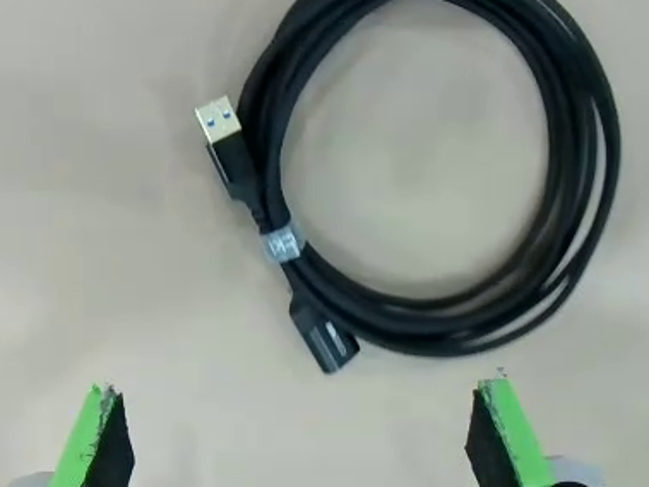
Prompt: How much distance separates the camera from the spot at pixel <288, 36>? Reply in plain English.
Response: Seen from the camera, the spot at pixel <288, 36> lies at a depth of 8 in.

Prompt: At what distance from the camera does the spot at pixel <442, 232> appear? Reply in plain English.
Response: The distance between the lens and the spot at pixel <442, 232> is 9 in.

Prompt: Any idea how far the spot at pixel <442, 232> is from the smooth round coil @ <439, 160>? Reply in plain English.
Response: The spot at pixel <442, 232> and the smooth round coil @ <439, 160> sit about 1 in from each other.

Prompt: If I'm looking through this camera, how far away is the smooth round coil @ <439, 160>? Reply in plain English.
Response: The smooth round coil @ <439, 160> sits 9 in from the camera.

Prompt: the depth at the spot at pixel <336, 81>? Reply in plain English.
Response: Looking through the camera, the spot at pixel <336, 81> is about 9 in away.

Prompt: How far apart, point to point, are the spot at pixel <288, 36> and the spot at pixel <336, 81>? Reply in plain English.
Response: The spot at pixel <288, 36> and the spot at pixel <336, 81> sit about 1 in from each other.

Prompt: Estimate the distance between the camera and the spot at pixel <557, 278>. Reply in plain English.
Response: Measured from the camera, the spot at pixel <557, 278> is 10 in away.

